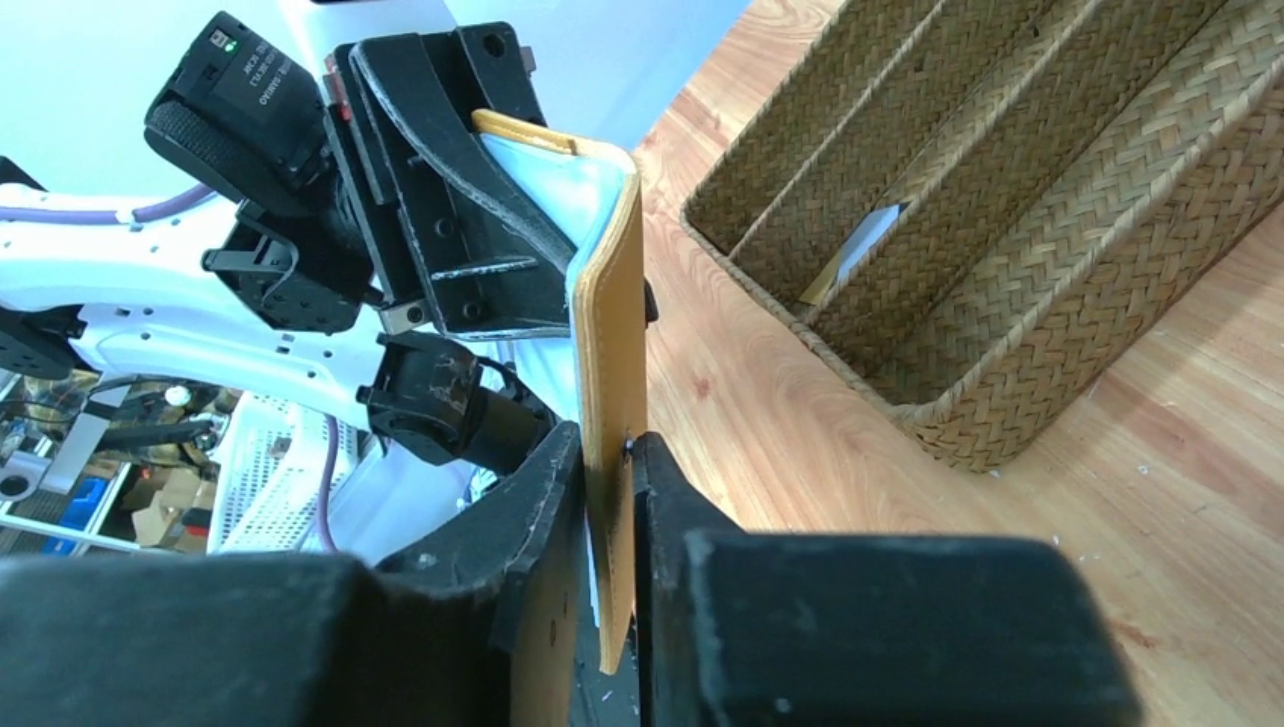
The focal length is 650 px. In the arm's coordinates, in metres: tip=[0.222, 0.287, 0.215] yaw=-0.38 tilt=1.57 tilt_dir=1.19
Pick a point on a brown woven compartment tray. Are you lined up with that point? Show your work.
Brown woven compartment tray: at (1183, 159)
Where the gripper would land if lowered straight down: (974, 632)
Gap right in the picture ≈ 0.136 m
Gap up in the picture ≈ 0.109 m
Picture right, in the arm's axes = (cos(yaw), sin(yaw)) = (cos(-0.38), sin(-0.38)) = (0.929, -0.371)
Picture up, in the arm's axes = (-sin(yaw), cos(yaw)) = (0.371, 0.929)
Move = gap right × picture right + gap up × picture up = 0.136 × (0.929, -0.371) + 0.109 × (0.371, 0.929) = (0.167, 0.051) m
Goal = tip + move = (0.222, 0.287) + (0.167, 0.051) = (0.389, 0.338) m
Distance to move = √(0.167² + 0.051²) = 0.175 m
Lined up (within 0.02 m)? 0.175 ≥ 0.02, so no
